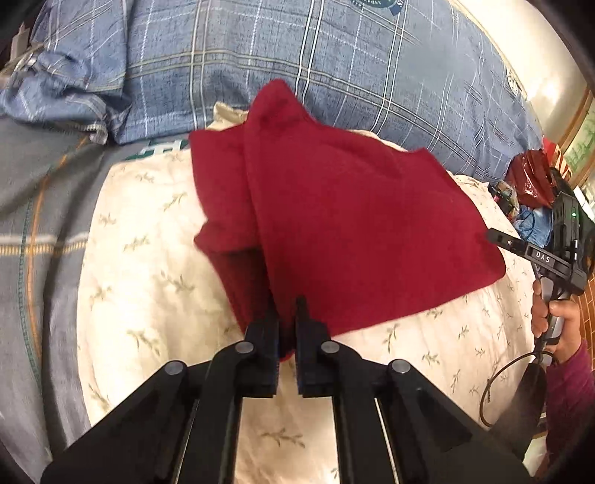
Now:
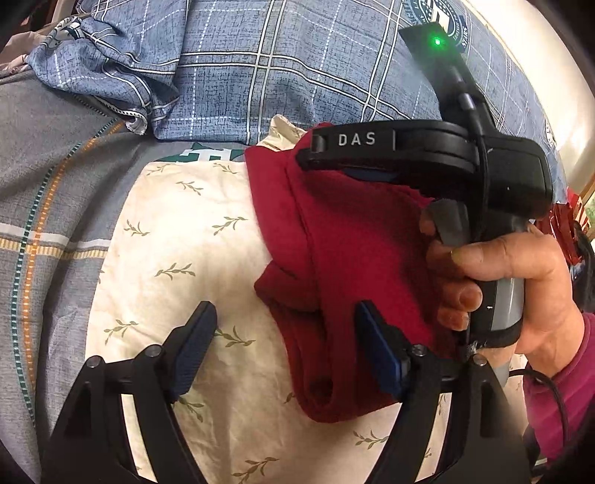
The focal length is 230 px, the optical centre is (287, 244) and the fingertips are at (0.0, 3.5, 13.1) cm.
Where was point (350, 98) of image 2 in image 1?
[281, 74]
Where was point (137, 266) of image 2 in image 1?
[110, 247]
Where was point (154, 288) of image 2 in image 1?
[122, 260]
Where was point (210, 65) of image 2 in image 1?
[153, 72]
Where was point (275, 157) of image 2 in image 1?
[214, 138]
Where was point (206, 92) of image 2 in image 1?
[153, 96]
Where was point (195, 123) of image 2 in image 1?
[149, 124]
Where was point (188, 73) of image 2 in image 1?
[135, 82]
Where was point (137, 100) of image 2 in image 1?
[95, 116]
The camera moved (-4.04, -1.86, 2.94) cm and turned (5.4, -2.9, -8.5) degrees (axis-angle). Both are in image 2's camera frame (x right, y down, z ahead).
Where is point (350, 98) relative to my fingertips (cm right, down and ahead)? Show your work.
Same point in image 1: (281, 74)
Lens distortion: too large to triangulate
Depth by eye ≈ 23.6 cm
Right of the camera ≈ 7.9 cm
Down from the camera ≈ -18.1 cm
Offset = (right, down, depth) - fingertips = (7.9, -18.1, 23.6) - (0.0, 3.5, 13.1) = (7.9, -21.6, 10.5) cm
If I closed now, would that point be between the fingertips? no
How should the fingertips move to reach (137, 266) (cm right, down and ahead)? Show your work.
Same point in image 1: (110, 247)
Lens distortion: too large to triangulate
Depth by eye ≈ 12.4 cm
Right of the camera ≈ -9.6 cm
Down from the camera ≈ 1.4 cm
Offset = (right, down, depth) - fingertips = (-9.6, 1.4, 12.4) - (0.0, 3.5, 13.1) = (-9.6, -2.1, -0.7) cm
If I closed now, would that point be between the fingertips? no
